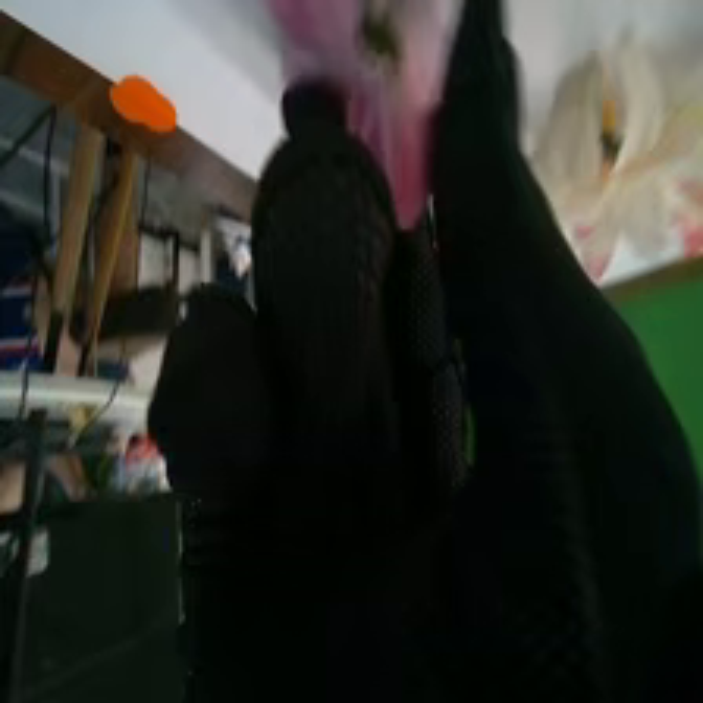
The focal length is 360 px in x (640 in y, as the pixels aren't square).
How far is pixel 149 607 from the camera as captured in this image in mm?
701

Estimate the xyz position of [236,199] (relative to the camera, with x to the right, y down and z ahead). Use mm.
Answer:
(-57, -40, 170)

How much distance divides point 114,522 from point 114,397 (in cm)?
22.8

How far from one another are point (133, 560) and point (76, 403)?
275 millimetres

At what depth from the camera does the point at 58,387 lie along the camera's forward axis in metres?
0.454

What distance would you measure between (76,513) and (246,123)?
674 millimetres

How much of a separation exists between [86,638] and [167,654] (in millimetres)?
169

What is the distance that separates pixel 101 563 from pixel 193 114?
27.16 inches

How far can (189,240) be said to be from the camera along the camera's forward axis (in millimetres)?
2122

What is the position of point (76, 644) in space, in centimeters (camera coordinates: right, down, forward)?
(-46.0, 27.5, 58.2)

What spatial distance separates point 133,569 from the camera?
681mm

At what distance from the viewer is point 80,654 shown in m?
0.584

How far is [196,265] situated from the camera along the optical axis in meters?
2.148

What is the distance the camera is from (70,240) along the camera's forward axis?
60.5 centimetres

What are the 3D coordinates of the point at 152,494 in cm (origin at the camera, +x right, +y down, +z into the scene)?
(-42.4, 17.1, 73.8)

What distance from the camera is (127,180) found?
91.4 centimetres

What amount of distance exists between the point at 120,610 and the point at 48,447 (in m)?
0.239

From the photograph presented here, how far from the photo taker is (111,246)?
0.858 meters
